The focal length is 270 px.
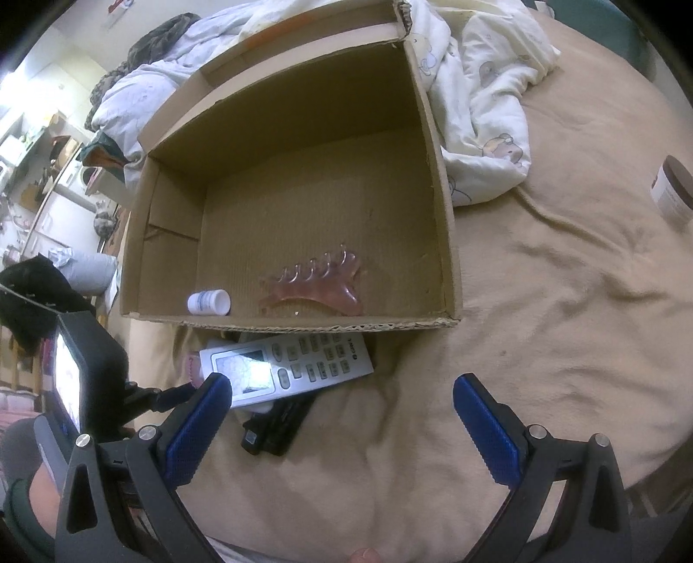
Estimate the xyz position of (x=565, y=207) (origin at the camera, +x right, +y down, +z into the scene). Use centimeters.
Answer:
(19.8, -8.4, 16.8)

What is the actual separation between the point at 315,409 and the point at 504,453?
0.159 meters

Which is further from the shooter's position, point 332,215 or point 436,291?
point 332,215

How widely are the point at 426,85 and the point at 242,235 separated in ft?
0.830

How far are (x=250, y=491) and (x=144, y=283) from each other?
23.4 cm

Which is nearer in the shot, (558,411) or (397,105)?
(558,411)

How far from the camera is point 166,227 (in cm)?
24.7

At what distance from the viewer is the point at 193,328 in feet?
0.877

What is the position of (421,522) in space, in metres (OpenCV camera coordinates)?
(0.057, 0.166, 0.141)

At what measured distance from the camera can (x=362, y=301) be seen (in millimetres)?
208

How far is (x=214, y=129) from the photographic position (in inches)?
7.65

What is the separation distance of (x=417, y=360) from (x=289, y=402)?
0.102m

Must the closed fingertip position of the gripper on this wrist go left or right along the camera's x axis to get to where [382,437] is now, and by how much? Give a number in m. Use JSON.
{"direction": "right", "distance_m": 0.026}

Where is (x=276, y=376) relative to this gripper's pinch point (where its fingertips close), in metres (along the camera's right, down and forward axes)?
(-0.047, 0.016, 0.043)

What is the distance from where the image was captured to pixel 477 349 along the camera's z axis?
0.172 meters

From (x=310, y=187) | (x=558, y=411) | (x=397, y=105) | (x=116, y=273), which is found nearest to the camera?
(x=558, y=411)

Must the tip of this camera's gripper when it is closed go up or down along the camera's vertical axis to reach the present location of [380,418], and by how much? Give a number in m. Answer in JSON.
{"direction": "down", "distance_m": 0.049}

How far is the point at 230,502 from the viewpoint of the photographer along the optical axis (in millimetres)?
192

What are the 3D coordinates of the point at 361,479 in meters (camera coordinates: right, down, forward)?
(0.013, 0.135, 0.168)

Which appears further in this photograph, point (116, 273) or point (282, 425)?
point (116, 273)

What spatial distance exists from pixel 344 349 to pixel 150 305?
21.1cm

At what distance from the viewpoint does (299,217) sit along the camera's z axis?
242mm

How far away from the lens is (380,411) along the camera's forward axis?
0.181m

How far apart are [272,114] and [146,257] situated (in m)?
0.192

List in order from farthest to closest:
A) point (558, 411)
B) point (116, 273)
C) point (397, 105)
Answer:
1. point (116, 273)
2. point (397, 105)
3. point (558, 411)

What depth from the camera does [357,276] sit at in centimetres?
21.4

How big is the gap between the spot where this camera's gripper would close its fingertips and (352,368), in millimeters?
60
